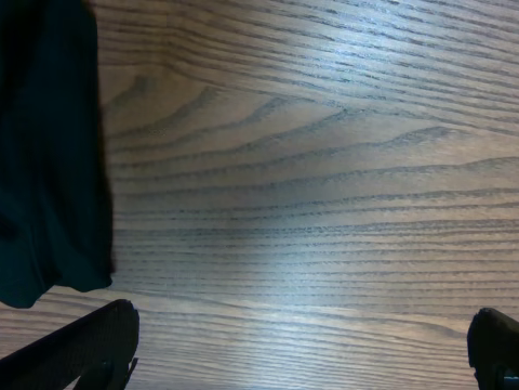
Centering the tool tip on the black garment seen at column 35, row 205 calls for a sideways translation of 4.6 in to the left.
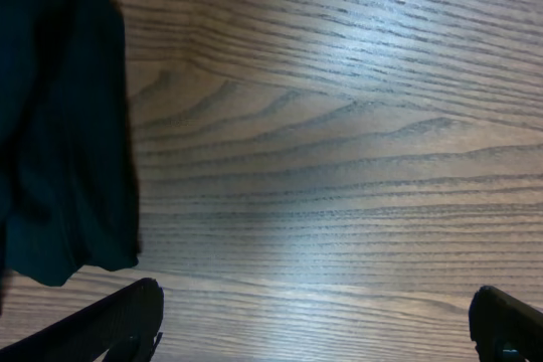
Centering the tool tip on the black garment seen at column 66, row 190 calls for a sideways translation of 4.6 in to the left.
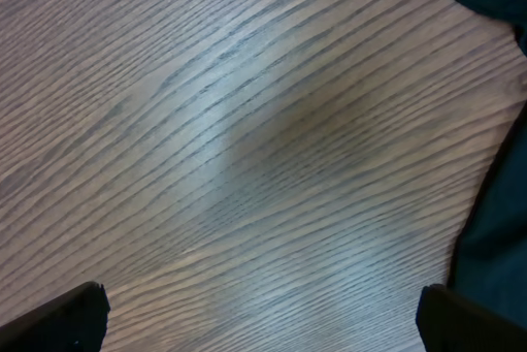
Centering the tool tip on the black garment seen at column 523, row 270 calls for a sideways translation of 7.9 in to the right.
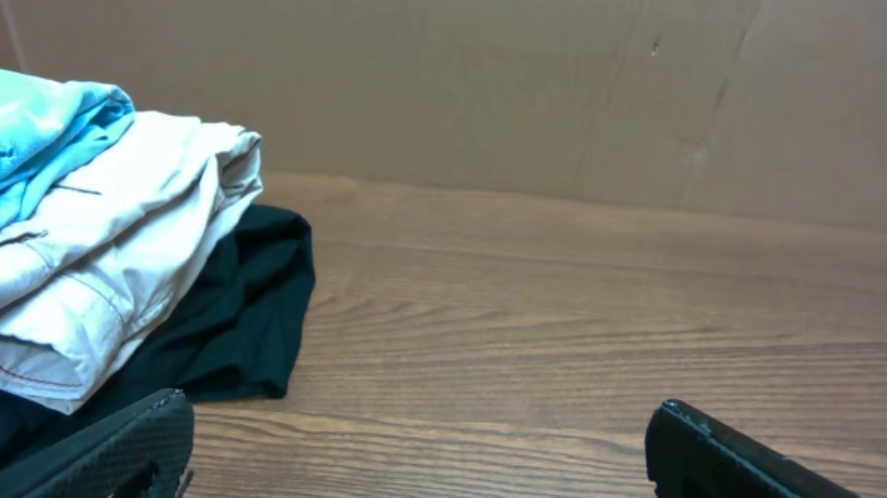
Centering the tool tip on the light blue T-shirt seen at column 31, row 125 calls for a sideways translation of 8.2 in to the left.
